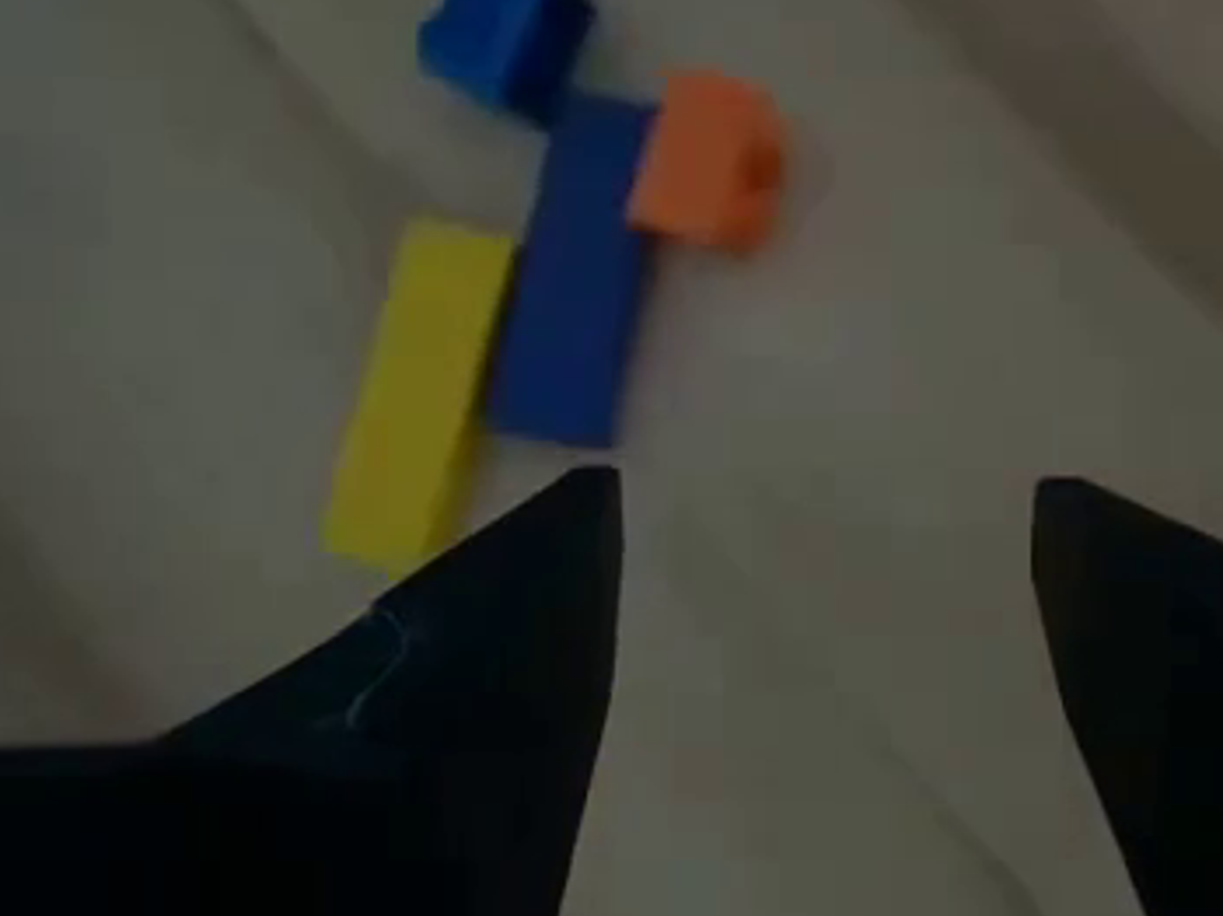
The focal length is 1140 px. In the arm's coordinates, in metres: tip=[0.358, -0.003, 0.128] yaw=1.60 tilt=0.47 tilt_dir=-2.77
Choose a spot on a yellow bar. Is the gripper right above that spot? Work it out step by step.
Yellow bar: at (417, 386)
Where the gripper would land: (890, 459)
Gap right in the image ≈ -0.100 m
Gap up in the image ≈ 0.015 m
Image right, in the arm's axes = (cos(yaw), sin(yaw)) = (cos(1.60), sin(1.60)) = (-0.029, 1.000)
Image up, in the arm's axes = (-sin(yaw), cos(yaw)) = (-1.000, -0.029)
Move = gap right × image right + gap up × image up = -0.100 × (-0.029, 1.000) + 0.015 × (-1.000, -0.029) = (-0.012, -0.100) m
Target = tip + move = (0.358, -0.003) + (-0.012, -0.100) = (0.346, -0.103) m
Length of the move = √((-0.012)² + (-0.100)²) = 0.101 m
Lined up (within 0.02 m)? 0.101 ≥ 0.02, so no
